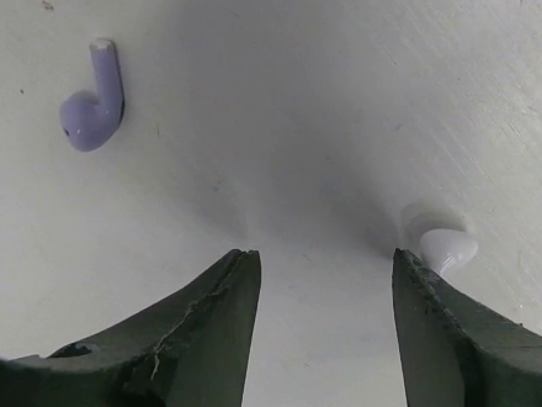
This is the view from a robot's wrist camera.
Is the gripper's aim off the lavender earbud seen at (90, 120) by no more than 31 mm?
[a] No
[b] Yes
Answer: [a]
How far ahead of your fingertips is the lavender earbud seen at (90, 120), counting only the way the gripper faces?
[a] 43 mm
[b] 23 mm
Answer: [b]
